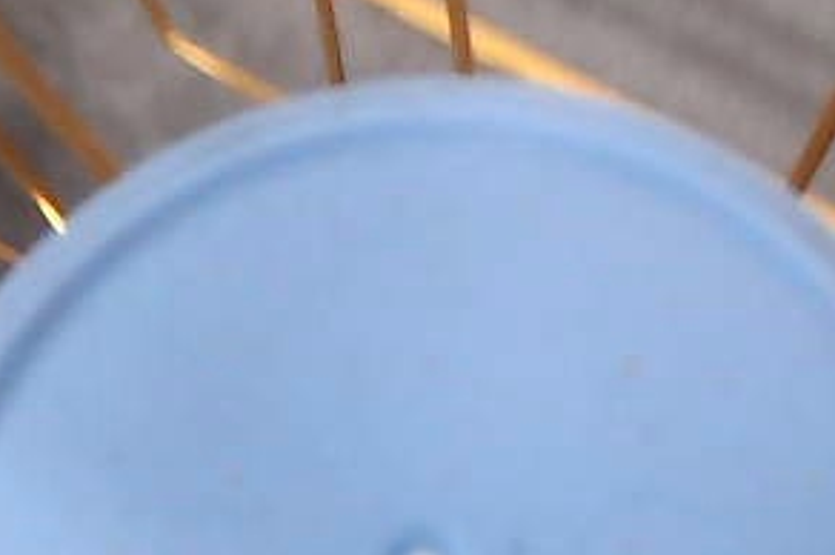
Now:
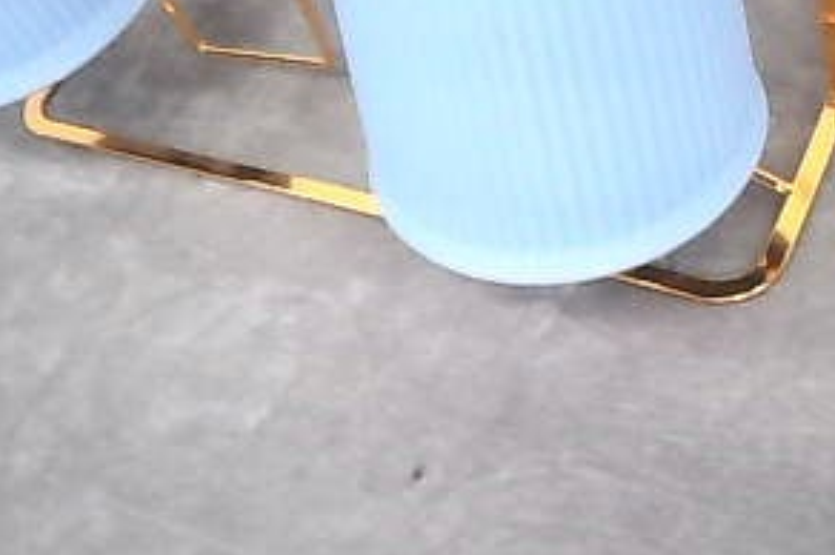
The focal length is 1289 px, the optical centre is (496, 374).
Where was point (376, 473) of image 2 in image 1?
out of view
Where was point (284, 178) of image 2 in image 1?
hidden
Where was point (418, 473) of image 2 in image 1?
out of view
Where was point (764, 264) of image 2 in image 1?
out of view
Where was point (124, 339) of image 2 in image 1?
out of view
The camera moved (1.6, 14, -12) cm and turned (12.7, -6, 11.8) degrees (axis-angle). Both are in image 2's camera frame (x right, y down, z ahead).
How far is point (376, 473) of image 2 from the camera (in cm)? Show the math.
Same point in image 1: out of view, so can't triangulate
Estimated depth: about 28.6 cm
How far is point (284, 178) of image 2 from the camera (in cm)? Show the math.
Same point in image 1: hidden, so can't triangulate
Estimated depth: about 34.2 cm
